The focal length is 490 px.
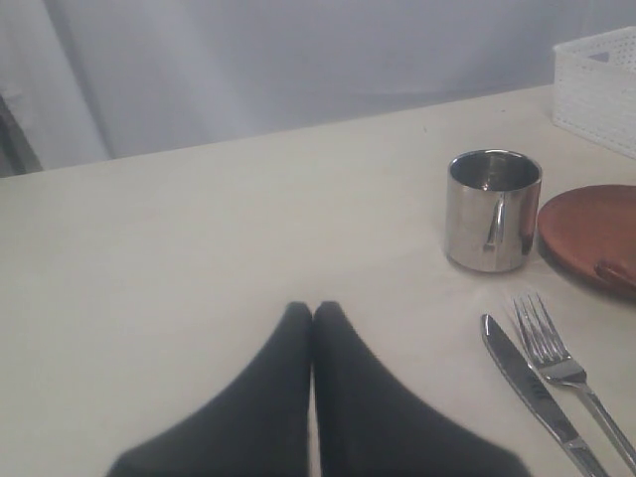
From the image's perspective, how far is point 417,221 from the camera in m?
0.471

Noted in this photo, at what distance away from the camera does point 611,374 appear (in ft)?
1.014

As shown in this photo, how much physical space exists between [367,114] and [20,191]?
1.728 ft

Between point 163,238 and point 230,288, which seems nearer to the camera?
point 230,288

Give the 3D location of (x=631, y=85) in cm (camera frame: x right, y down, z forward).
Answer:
(30.9, -12.8, 48.5)

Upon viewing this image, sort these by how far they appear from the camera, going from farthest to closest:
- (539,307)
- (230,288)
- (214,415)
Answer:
(230,288) → (539,307) → (214,415)

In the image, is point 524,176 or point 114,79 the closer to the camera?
point 524,176

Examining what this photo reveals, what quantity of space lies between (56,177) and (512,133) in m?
0.597

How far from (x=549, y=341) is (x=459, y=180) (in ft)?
0.439

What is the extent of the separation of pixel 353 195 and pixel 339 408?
461 millimetres

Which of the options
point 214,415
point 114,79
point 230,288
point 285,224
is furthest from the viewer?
point 114,79

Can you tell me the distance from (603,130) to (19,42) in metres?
0.731

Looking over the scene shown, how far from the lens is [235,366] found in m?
0.352

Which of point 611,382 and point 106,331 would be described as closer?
point 611,382

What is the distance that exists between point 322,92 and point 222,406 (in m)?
0.770

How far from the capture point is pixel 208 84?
0.764 m

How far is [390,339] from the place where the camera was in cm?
35.3

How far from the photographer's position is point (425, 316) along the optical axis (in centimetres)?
36.7

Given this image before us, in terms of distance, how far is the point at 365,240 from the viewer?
0.454 meters

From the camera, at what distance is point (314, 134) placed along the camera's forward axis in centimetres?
68.7

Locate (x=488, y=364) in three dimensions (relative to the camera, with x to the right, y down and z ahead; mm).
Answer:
(114, 98, 326)

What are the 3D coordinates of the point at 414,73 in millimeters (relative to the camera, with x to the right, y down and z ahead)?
(162, -236, 808)

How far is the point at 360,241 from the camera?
0.454 meters
